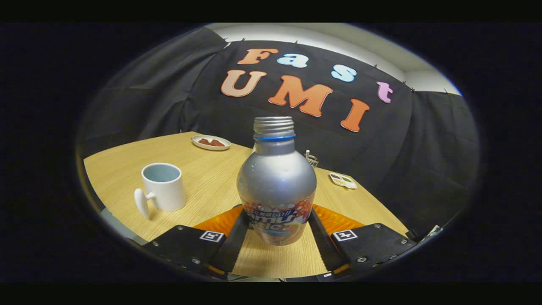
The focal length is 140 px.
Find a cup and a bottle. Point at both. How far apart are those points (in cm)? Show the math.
Cup: at (162, 186), depth ≈ 15.2 cm
Bottle: at (276, 186), depth ≈ 8.9 cm
Gap across the image ≈ 18.0 cm
Depth gap = 15.2 - 8.9 = 6.3 cm
Distance = √(gap across the image² + depth gap²) = √(18.0² + 6.3²) = 19.1 cm
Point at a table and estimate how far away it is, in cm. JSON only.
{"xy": [211, 174], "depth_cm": 40.9}
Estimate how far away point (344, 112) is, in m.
0.760
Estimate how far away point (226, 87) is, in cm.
82.2
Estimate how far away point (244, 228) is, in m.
0.113
